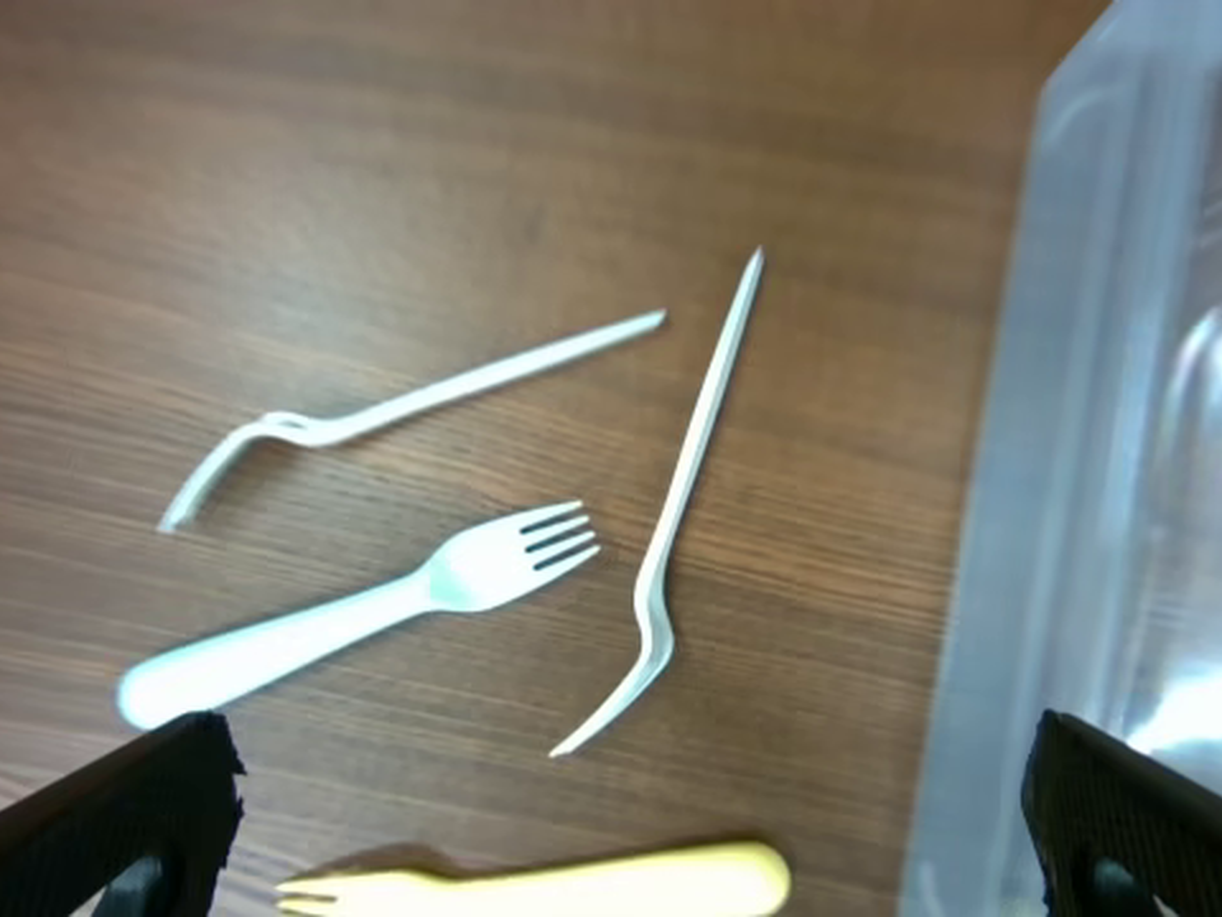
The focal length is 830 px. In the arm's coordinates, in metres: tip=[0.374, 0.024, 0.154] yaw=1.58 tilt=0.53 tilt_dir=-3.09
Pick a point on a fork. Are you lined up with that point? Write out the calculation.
Fork: at (523, 548)
Going straight down, the gripper lands at: (646, 606)
Gap right in the picture ≈ -0.040 m
Gap up in the picture ≈ 0.017 m
Picture right, in the arm's axes = (cos(yaw), sin(yaw)) = (cos(1.58), sin(1.58)) = (-0.009, 1.000)
Picture up, in the arm's axes = (-sin(yaw), cos(yaw)) = (-1.000, -0.009)
Move = gap right × picture right + gap up × picture up = -0.040 × (-0.009, 1.000) + 0.017 × (-1.000, -0.009) = (-0.017, -0.040) m
New position = tip + move = (0.374, 0.024) + (-0.017, -0.040) = (0.357, -0.016) m
Distance to move = √((-0.017)² + (-0.040)²) = 0.043 m
Lined up (within 0.02 m)? 0.043 ≥ 0.02, so no
